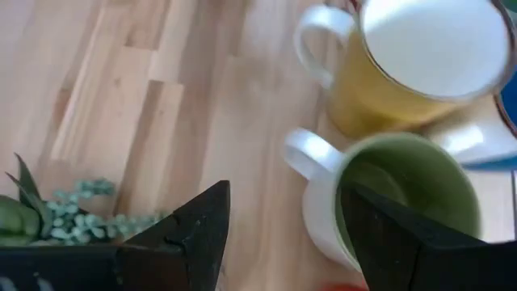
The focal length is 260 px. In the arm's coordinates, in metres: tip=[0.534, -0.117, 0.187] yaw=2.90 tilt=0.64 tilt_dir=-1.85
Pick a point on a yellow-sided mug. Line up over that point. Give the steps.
Yellow-sided mug: at (404, 73)
Where the gripper would land: (268, 210)
Offset right in the picture ≈ 0.071 m
Offset up in the picture ≈ 0.069 m
Picture right, in the arm's axes = (cos(yaw), sin(yaw)) = (cos(2.90), sin(2.90)) = (-0.971, 0.239)
Picture up, in the arm's axes = (-sin(yaw), cos(yaw)) = (-0.239, -0.971)
Move = offset right × picture right + offset up × picture up = 0.071 × (-0.971, 0.239) + 0.069 × (-0.239, -0.971) = (-0.085, -0.050) m
Goal = tip + move = (0.534, -0.117) + (-0.085, -0.050) = (0.449, -0.167) m
Length of the move = √((-0.085)² + (-0.050)²) = 0.099 m
Already lined up (within 0.02 m)? 0.099 ≥ 0.02, so no
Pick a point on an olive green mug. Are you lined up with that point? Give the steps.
Olive green mug: at (408, 198)
Where the gripper would land: (268, 210)
Offset right in the picture ≈ 0.118 m
Offset up in the picture ≈ 0.006 m
Picture right, in the arm's axes = (cos(yaw), sin(yaw)) = (cos(2.90), sin(2.90)) = (-0.971, 0.239)
Picture up, in the arm's axes = (-sin(yaw), cos(yaw)) = (-0.239, -0.971)
Move = offset right × picture right + offset up × picture up = 0.118 × (-0.971, 0.239) + 0.006 × (-0.239, -0.971) = (-0.116, 0.022) m
Goal = tip + move = (0.534, -0.117) + (-0.116, 0.022) = (0.418, -0.095) m
Length of the move = √((-0.116)² + 0.022²) = 0.118 m
Lined up (within 0.02 m)? 0.118 ≥ 0.02, so no
